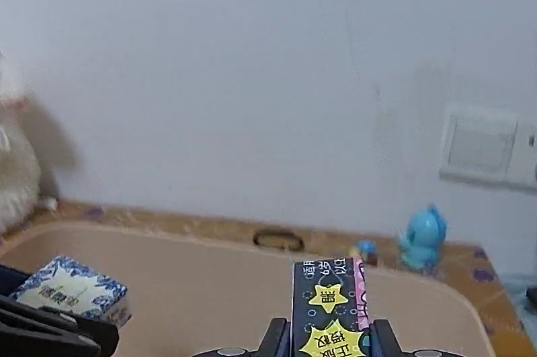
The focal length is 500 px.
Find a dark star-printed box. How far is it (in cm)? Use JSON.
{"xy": [330, 326], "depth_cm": 12.7}
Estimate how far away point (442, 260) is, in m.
0.598
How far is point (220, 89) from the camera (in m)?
0.571
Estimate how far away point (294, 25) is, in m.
0.543
